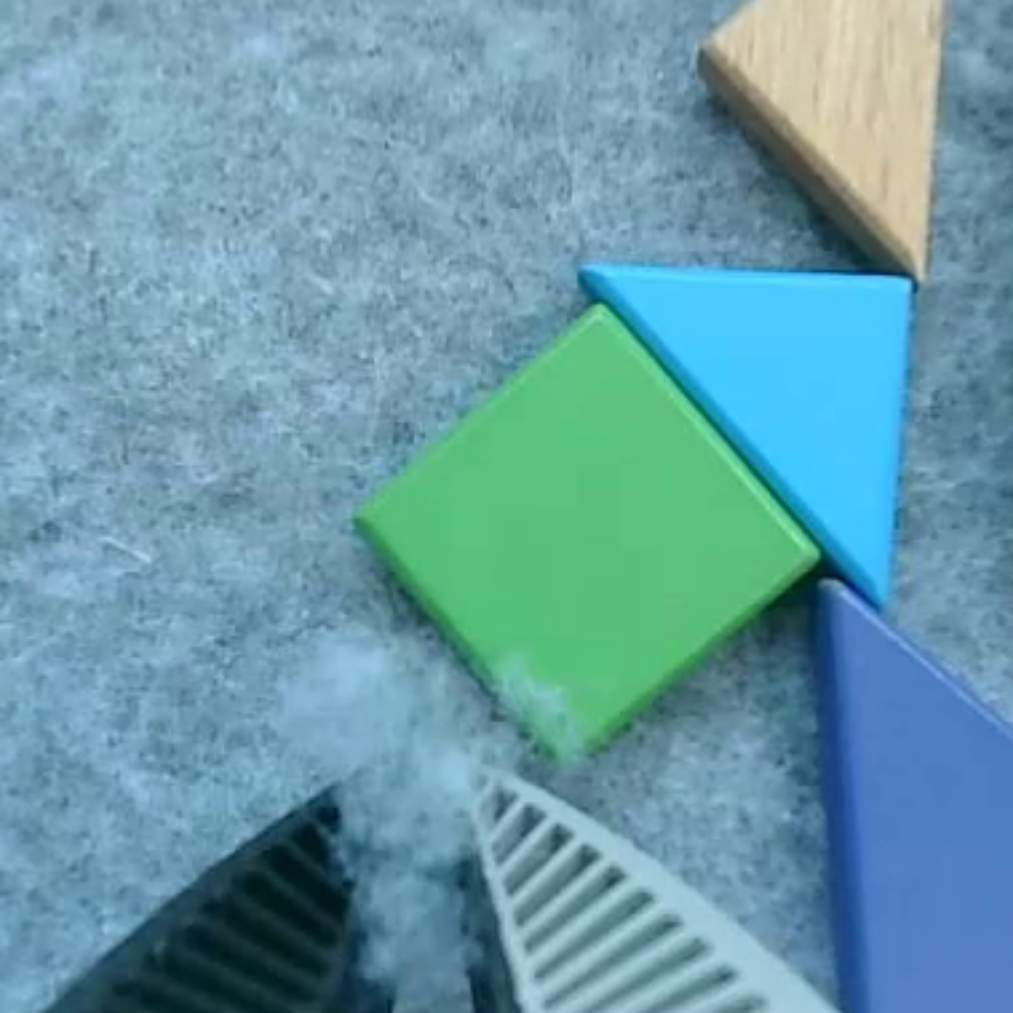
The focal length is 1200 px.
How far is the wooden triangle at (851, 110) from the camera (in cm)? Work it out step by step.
Physical size: about 2.1 cm
Opposite edges: (722, 103), (936, 116)
Apparent size = sqrt((936 - 722)^2 + (116 - 103)^2) = 214 px
Distance = focal length * physical size / apparent size = 1200 * 2.1 / 214 = 11.8 cm
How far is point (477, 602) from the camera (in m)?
0.121
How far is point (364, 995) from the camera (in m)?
0.107
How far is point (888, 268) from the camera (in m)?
0.125
